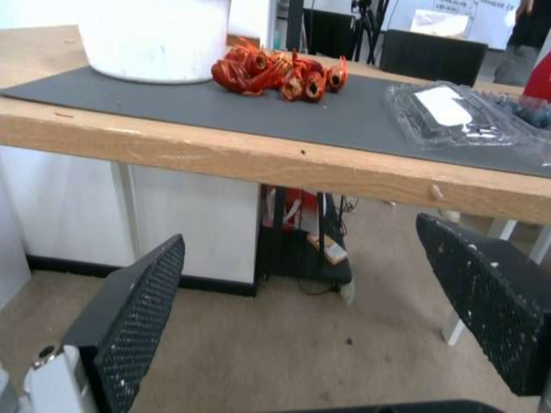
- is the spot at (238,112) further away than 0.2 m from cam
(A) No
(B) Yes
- B
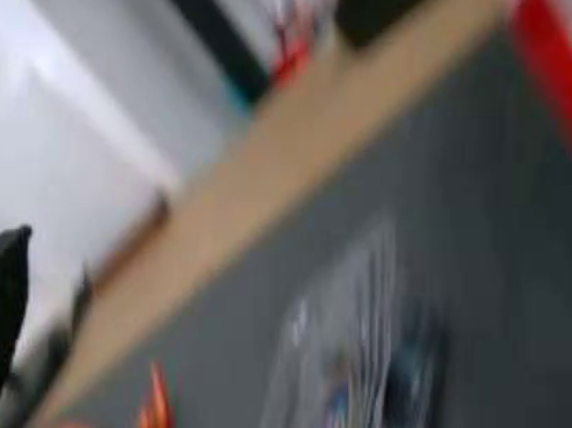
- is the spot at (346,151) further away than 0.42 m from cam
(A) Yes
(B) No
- A
